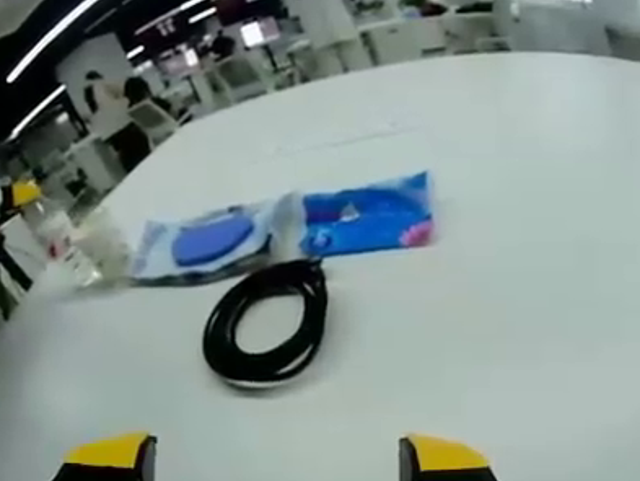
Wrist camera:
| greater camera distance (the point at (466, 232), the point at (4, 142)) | the point at (4, 142) |
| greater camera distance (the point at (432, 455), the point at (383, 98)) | the point at (383, 98) |
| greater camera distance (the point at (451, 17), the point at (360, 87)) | the point at (451, 17) |
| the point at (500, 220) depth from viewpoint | 11.5 inches |
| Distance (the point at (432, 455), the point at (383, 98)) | 28.0 inches |
